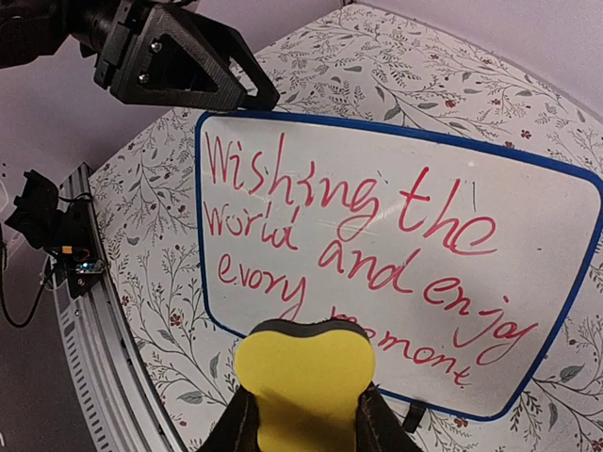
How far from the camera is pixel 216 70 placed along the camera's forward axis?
160 millimetres

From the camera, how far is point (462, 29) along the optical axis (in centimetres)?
48.2

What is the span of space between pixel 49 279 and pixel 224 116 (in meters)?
0.47

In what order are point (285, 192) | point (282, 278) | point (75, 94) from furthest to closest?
point (75, 94)
point (282, 278)
point (285, 192)

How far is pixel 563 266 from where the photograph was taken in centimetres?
15.0

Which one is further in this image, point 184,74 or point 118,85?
point 184,74

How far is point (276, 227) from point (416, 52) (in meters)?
0.44

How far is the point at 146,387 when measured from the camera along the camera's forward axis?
31.1cm

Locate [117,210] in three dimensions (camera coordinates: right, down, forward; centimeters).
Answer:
(-30.2, -2.3, 46.4)

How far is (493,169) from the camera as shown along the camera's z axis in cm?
16.1

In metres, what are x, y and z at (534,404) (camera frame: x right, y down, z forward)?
(0.216, 0.168, 0.213)

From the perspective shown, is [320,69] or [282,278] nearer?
[282,278]

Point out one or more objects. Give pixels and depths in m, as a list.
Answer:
- yellow eraser [303,362]: 0.080 m

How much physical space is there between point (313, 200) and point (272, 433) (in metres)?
0.17

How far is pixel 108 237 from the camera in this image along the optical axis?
0.44 metres

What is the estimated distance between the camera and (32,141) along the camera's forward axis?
462mm

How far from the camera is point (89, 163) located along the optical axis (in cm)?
57.8

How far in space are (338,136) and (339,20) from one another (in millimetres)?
544
